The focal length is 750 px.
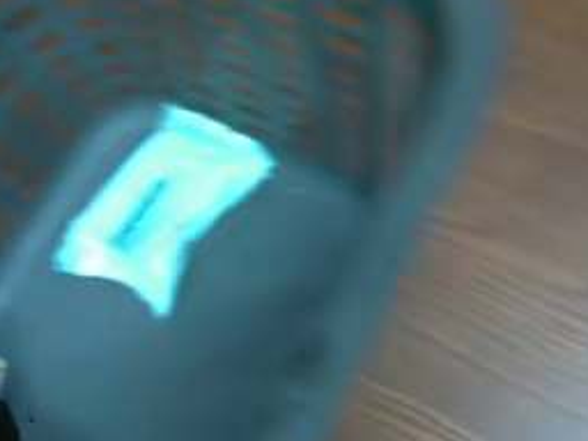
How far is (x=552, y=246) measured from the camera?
489 millimetres

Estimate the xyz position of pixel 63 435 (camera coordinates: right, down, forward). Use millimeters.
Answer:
(-135, 127, 476)

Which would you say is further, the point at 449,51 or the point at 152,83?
the point at 152,83

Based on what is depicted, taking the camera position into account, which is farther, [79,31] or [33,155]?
[33,155]

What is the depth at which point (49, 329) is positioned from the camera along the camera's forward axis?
19.53 inches

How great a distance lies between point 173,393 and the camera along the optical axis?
47.2 centimetres

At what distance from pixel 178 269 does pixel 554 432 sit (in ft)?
0.845

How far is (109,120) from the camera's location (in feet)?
1.709

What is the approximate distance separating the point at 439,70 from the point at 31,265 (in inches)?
13.85

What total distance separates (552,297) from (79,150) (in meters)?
0.330

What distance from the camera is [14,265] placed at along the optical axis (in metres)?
0.510

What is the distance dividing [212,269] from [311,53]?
0.177 metres

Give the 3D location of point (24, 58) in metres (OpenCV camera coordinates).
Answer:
(-0.154, -0.094, 0.453)

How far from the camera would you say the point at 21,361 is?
1.617ft

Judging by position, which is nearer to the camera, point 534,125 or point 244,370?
point 244,370

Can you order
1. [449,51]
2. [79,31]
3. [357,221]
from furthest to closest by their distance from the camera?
[357,221] → [79,31] → [449,51]

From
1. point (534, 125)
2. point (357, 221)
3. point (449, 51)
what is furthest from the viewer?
point (534, 125)

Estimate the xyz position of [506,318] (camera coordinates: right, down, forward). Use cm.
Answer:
(14.0, 6.4, 48.1)

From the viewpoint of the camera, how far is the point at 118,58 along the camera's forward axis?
0.478m

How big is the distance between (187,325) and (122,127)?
14.3 centimetres

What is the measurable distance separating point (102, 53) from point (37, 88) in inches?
1.69

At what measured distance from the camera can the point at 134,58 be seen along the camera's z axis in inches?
18.75

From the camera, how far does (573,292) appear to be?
478 millimetres
